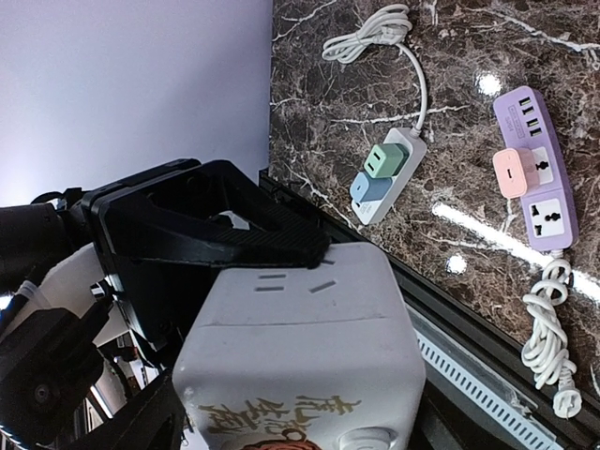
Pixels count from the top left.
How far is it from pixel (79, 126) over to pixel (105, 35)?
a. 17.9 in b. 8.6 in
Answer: b
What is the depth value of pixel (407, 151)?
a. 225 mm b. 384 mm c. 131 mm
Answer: b
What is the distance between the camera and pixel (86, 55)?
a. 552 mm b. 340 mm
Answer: a
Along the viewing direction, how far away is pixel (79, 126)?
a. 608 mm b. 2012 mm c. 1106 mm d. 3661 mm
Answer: a
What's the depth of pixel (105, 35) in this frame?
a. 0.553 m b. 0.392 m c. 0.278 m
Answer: a
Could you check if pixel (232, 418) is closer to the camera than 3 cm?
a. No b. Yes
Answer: a
